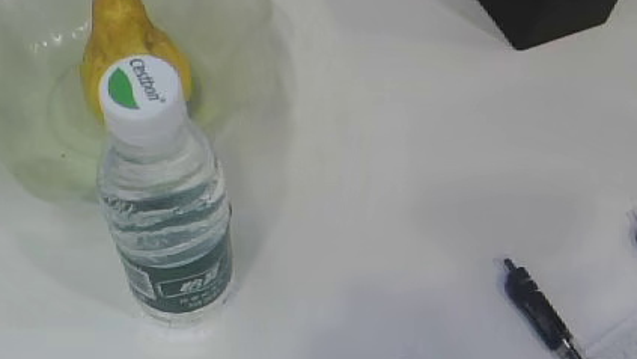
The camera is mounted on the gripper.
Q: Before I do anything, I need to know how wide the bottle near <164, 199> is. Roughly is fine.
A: around 5cm
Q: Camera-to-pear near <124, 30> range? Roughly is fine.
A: around 43cm
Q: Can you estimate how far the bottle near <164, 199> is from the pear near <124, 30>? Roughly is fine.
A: around 16cm
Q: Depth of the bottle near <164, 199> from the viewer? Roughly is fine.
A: around 31cm
